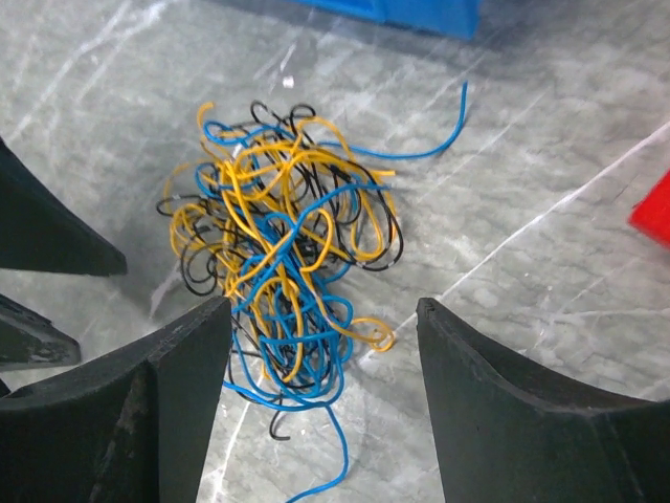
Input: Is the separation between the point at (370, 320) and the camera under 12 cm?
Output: No.
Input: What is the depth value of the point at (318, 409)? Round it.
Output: Approx. 21 cm.
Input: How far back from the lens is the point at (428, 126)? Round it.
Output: Approx. 21 cm.
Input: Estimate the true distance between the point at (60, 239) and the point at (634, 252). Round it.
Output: Approx. 26 cm.
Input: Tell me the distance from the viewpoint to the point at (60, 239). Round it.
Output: Approx. 23 cm.
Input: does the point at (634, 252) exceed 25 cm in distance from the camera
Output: No.
